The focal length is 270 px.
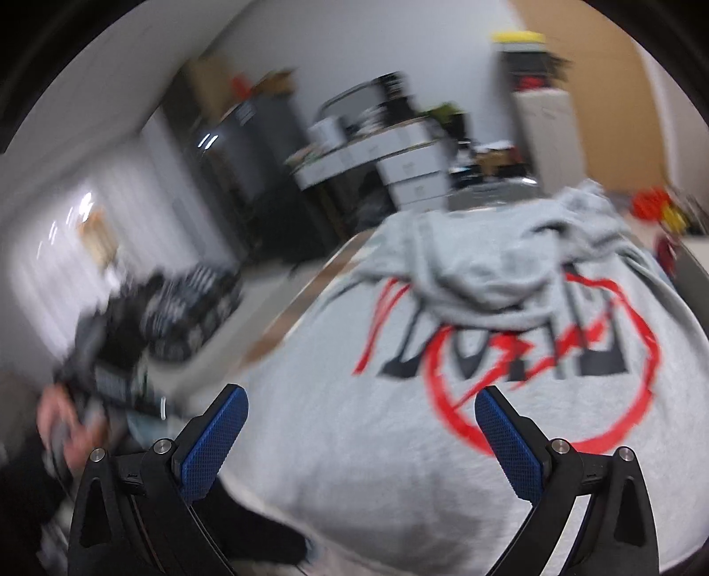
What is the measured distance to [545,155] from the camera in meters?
0.916

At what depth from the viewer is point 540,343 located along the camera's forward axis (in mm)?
221

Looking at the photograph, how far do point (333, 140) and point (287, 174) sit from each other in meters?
0.406

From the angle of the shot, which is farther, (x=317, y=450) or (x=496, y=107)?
(x=496, y=107)

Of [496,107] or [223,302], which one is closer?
[223,302]

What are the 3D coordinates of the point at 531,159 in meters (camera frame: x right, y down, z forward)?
(0.876, -0.757, 1.063)

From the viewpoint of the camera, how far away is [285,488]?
0.209 m

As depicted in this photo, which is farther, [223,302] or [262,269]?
[262,269]

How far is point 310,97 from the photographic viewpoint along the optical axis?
1.535m

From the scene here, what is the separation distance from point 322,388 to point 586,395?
26.8 centimetres

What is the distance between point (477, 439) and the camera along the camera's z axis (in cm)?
18.2

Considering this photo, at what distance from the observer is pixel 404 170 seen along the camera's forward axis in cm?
130.9

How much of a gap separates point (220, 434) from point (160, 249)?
310.9cm

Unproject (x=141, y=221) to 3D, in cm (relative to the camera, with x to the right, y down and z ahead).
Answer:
(-230.9, -89.8, 209.0)

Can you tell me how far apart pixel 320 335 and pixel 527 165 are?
1.137 meters

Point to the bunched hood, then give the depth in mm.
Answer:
[492, 275], 240 mm

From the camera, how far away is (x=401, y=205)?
1.461m

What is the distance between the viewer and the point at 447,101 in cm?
125.5
